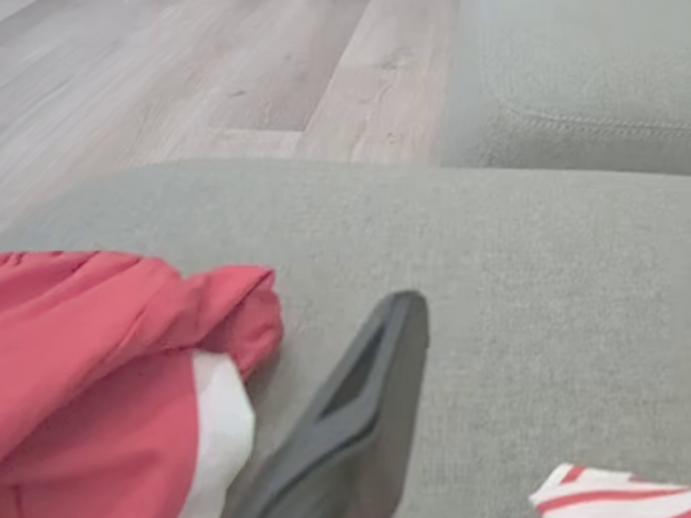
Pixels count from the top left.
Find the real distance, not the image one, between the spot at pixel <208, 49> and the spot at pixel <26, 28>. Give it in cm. Roughly 40.2cm.
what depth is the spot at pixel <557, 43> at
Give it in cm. About 67.1cm.
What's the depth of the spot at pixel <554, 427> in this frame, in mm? Around 265mm.
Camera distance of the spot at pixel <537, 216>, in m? Somewhere near 0.393m.
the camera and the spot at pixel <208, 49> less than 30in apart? No.
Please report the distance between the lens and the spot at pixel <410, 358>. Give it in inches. The camera is 3.7in from the spot at pixel <410, 358>.
